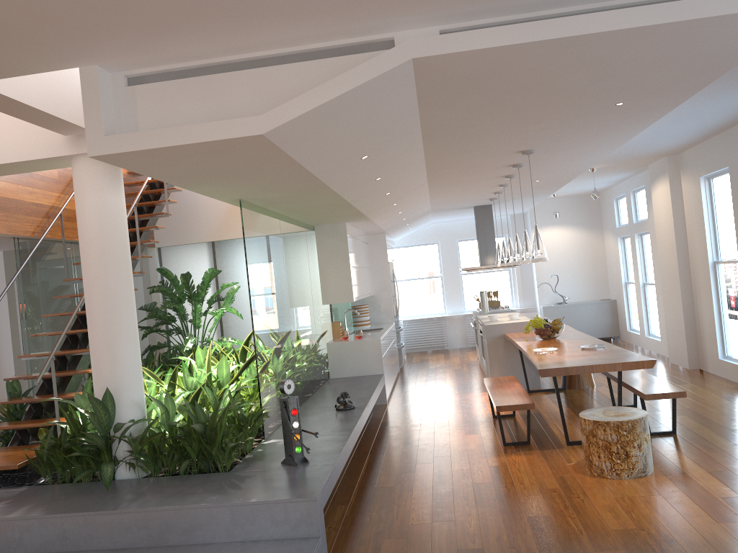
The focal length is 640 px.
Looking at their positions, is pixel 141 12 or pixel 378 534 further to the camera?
pixel 378 534

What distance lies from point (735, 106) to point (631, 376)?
255 centimetres

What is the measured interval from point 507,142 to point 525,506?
109 inches

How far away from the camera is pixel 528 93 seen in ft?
12.3

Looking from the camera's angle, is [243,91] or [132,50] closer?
[132,50]

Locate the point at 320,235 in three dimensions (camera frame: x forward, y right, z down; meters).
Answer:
(7.89, -0.60, -0.51)

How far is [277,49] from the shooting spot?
314cm

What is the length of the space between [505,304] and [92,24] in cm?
1094

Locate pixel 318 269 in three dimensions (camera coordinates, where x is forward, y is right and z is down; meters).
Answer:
(7.90, -0.62, -0.08)

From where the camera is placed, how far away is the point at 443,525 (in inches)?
153

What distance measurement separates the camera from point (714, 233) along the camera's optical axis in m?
7.41

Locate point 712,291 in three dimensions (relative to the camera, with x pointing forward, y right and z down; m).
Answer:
(7.42, 3.99, 0.18)

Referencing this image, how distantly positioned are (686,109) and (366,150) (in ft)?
9.90

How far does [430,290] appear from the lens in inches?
509

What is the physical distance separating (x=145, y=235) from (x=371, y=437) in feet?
11.0

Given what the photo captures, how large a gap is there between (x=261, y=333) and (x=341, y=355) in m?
2.78

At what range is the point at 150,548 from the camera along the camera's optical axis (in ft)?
11.8

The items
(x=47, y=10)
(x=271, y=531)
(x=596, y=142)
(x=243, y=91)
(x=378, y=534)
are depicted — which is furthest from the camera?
(x=596, y=142)

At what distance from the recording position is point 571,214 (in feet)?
39.3

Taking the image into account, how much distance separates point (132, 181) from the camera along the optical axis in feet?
27.1

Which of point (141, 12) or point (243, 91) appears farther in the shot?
point (243, 91)

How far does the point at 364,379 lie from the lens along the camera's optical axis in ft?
24.8

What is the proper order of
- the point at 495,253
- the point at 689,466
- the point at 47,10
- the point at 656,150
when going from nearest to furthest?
the point at 47,10 → the point at 689,466 → the point at 656,150 → the point at 495,253
